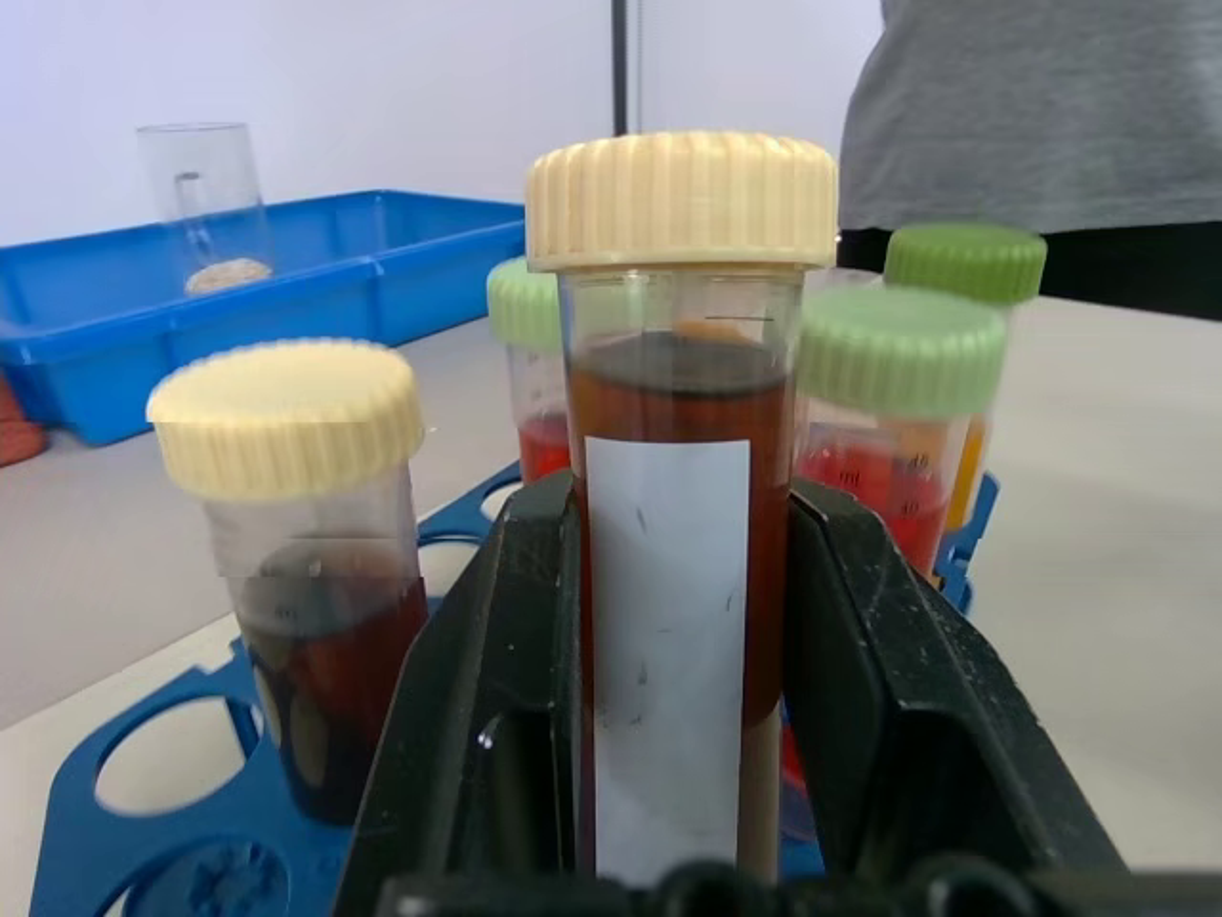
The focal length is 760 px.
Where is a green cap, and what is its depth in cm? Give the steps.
Location: (982, 262)
Opposite edges: (890, 244), (1040, 273)
Apparent span = √((1040 - 890)² + (273 - 244)²) = 153 px
True span ≈ 3.4 cm
Distance = focal length × true span / apparent span = 760 × 3.4 / 153 = 16.9 cm
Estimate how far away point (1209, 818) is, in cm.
16.8
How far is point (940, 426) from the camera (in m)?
0.124
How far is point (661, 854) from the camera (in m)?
0.085
